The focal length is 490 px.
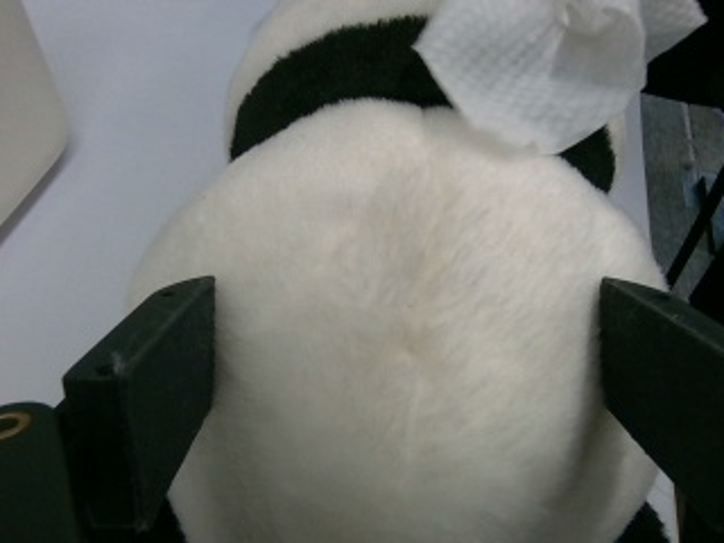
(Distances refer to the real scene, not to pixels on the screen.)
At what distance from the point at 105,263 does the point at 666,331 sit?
8.68 inches

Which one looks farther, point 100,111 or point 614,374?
point 100,111

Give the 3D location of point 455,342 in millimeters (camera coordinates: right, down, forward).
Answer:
(16, 12, 86)

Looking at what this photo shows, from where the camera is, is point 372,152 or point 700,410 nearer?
point 700,410

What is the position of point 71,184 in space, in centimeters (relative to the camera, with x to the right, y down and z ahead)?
(-14.8, -4.4, 24.8)

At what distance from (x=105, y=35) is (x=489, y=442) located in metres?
0.368

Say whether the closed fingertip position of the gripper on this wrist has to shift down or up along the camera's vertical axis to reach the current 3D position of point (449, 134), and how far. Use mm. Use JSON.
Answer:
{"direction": "up", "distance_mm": 39}

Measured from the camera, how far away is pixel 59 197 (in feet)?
0.794

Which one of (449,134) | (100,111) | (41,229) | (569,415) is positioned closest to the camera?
(569,415)

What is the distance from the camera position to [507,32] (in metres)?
0.120

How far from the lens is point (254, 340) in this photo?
9.1cm

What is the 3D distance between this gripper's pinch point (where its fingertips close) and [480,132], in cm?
4.5

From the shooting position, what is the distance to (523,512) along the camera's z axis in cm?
8.5

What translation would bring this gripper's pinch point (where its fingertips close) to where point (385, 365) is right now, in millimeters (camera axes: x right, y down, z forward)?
(-5, 9, -27)

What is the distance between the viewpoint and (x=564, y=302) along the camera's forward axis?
0.090m

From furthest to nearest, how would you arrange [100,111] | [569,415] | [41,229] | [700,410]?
[100,111]
[41,229]
[569,415]
[700,410]

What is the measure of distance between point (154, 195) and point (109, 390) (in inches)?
8.37

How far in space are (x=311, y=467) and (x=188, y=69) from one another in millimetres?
299

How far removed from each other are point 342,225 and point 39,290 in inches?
7.12

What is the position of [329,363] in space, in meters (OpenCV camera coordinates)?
(-0.006, 0.016, 0.088)

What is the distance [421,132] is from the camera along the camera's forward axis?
0.111 m

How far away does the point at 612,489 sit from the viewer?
90 millimetres

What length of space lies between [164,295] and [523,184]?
0.068 meters

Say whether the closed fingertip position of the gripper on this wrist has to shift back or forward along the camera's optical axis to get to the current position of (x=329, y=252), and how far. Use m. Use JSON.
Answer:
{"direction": "back", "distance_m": 0.022}

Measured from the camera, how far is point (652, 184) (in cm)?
138.6

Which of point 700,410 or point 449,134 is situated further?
point 449,134

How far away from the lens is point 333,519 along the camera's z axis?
0.285ft
